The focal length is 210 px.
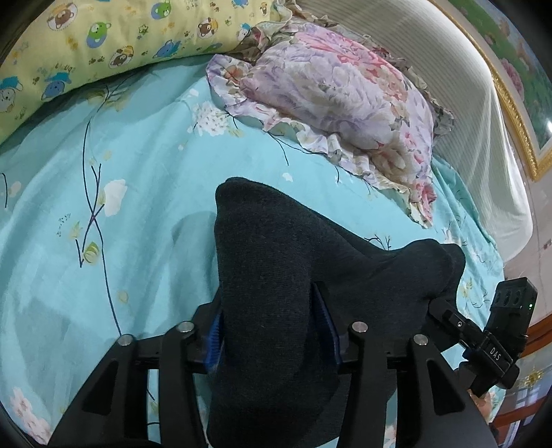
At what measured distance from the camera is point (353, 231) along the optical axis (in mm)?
229

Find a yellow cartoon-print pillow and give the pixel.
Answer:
(86, 45)

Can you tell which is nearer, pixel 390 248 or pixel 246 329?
pixel 246 329

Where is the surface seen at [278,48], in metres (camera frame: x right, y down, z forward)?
(0.010, -0.276, 0.232)

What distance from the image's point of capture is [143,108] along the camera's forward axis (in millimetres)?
161

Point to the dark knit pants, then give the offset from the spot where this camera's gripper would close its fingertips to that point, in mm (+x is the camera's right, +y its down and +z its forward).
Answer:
[276, 283], offset (2, -12, -39)

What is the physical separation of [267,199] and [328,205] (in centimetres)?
13.6

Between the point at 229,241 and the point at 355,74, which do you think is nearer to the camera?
the point at 229,241

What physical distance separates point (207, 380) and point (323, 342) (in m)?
0.082

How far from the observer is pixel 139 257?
122mm

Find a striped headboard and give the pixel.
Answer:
[448, 86]

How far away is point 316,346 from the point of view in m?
0.092

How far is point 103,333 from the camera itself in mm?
90

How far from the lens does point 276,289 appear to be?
9.0 cm

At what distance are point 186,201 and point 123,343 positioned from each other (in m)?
0.120

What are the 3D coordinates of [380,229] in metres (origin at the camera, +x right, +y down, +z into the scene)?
(0.143, -0.002, 0.254)

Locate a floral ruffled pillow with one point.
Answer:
(345, 100)

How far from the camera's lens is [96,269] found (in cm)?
10.3

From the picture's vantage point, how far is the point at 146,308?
0.112m

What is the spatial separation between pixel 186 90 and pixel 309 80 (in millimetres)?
162

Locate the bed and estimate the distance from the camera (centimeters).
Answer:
(120,241), 11.7 centimeters

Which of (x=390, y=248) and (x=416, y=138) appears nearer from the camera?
(x=390, y=248)
